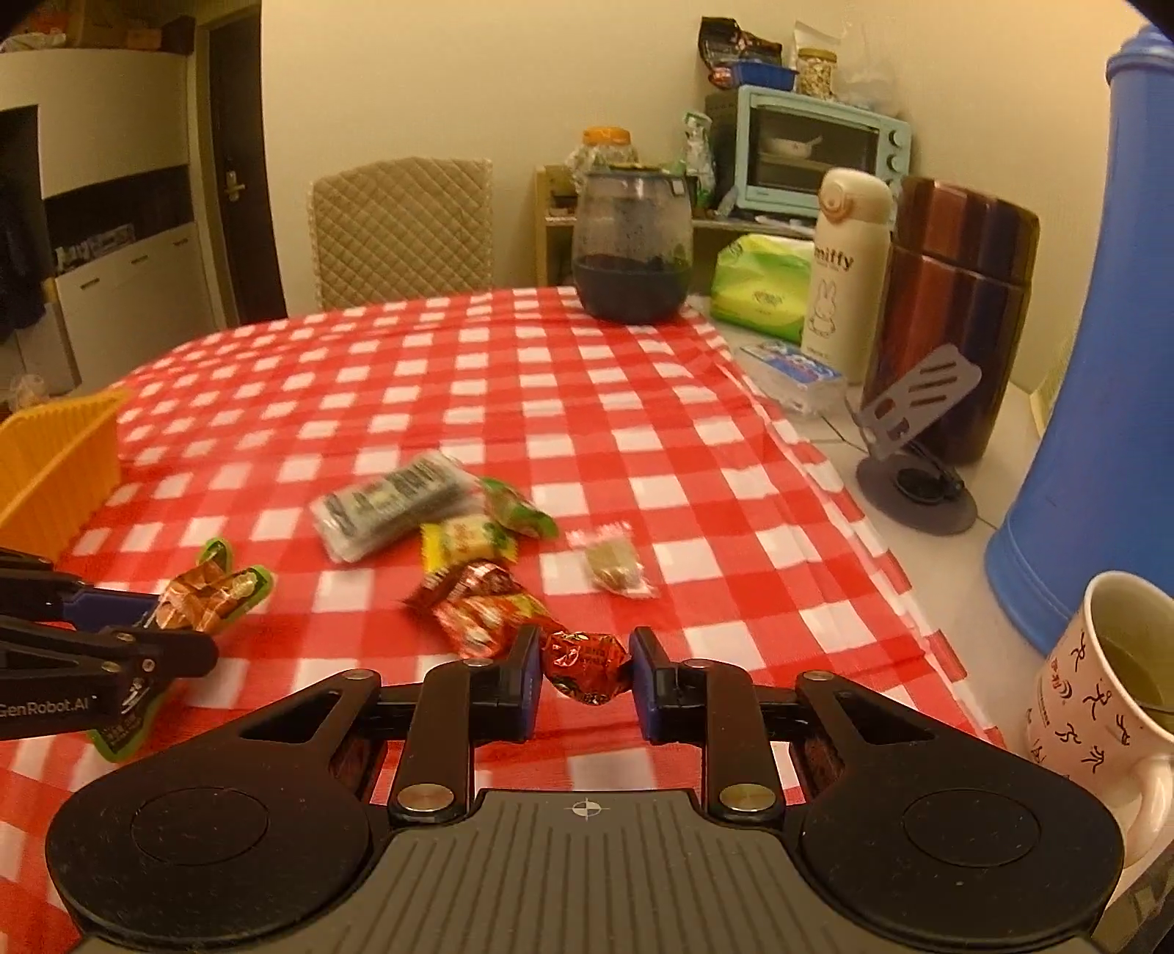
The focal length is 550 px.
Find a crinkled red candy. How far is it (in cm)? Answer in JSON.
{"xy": [588, 665], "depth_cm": 12.1}
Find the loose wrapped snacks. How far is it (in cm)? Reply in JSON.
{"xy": [470, 544], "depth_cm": 25.5}
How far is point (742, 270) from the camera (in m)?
0.535
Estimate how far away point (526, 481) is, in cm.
31.2
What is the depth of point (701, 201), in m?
1.122
